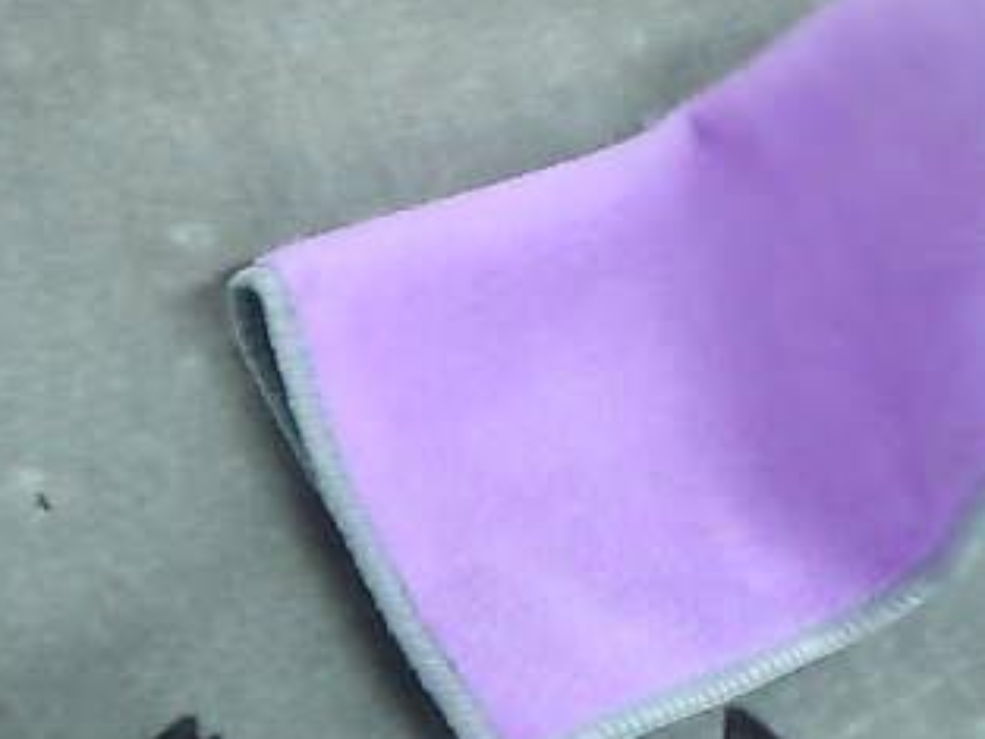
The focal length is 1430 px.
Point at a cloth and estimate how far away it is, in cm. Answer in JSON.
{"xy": [649, 413], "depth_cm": 32.1}
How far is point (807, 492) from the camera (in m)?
0.324
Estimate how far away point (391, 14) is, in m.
0.362
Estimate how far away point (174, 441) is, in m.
0.295
